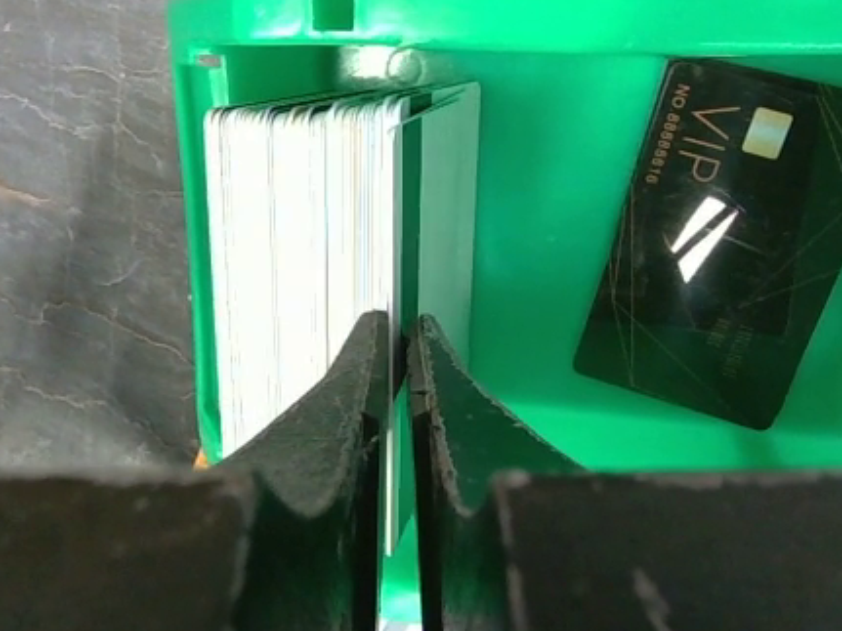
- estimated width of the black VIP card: 5.2 cm.
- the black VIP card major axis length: 8.5 cm.
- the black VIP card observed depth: 18.0 cm.
